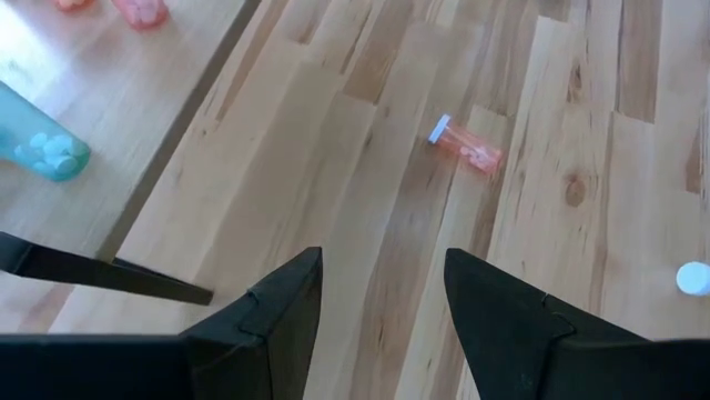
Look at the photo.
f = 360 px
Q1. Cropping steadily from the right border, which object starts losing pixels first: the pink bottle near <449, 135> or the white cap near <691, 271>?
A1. the white cap

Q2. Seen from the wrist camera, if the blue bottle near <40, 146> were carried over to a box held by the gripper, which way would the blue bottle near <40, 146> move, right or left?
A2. right

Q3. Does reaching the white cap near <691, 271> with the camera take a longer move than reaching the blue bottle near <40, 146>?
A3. yes

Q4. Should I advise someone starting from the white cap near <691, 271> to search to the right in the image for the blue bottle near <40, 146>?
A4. no

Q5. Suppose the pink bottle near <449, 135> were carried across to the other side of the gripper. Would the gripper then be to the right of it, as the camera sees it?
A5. yes

